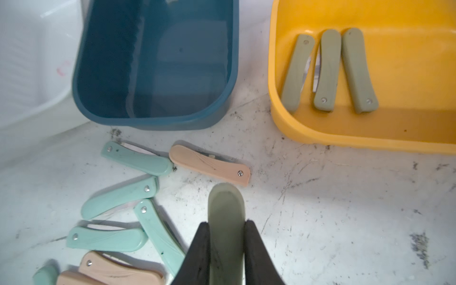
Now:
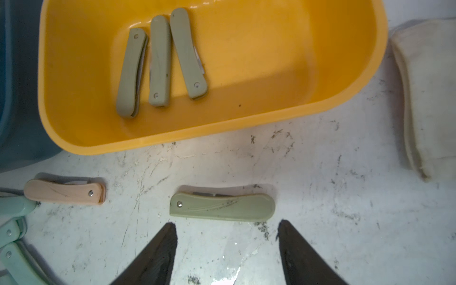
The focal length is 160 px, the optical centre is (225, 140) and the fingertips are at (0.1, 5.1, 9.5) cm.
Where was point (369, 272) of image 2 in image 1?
out of view
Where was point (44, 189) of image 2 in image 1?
[192, 157]
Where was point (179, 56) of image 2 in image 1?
[352, 71]
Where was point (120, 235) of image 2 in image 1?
[260, 222]
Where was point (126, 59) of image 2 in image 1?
[295, 60]
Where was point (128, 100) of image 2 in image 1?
[294, 96]
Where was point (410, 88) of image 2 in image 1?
out of view
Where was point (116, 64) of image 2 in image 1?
[279, 61]
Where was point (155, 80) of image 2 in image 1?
[324, 86]
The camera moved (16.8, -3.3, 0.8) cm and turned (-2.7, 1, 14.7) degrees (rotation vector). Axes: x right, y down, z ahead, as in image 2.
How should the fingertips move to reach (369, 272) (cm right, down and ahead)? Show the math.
In image 1: out of view, so can't triangulate
Estimated depth ≈ 13.3 cm
Right of the camera ≈ 12.0 cm
Down from the camera ≈ 10.3 cm
From the fingertips = (right, down, depth) − fingertips = (12.0, 10.3, 13.3) − (0.1, 5.1, 9.5) = (11.9, 5.2, 3.8) cm
Would closing now pinch that exact spot? no
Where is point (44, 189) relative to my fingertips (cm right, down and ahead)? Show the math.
In image 1: (192, 157)
Lens distortion: small
Without the rotation = (192, 157) rotated by (2.7, -1, -14.7) degrees = (194, 158)
Shift in x = 194 − 44 = 150 px
Pixels from centre = 194 − 225 = -31 px
Depth = (focal length × move right − pixels from centre × move ahead) ÷ shift = (160 × 16.8 − (-31) × 0.8) ÷ 150 = (2688 − (-24.8)) ÷ 150 = 2712.8 ÷ 150 = 18.1 cm
Right of the camera ≈ -20.5 cm
Down from the camera ≈ 5.3 cm
From the fingertips = (right, down, depth) − fingertips = (-20.5, 5.3, 18.1) − (0.1, 5.1, 9.5) = (-20.6, 0.2, 8.6) cm
Would closing now pinch that exact spot? no
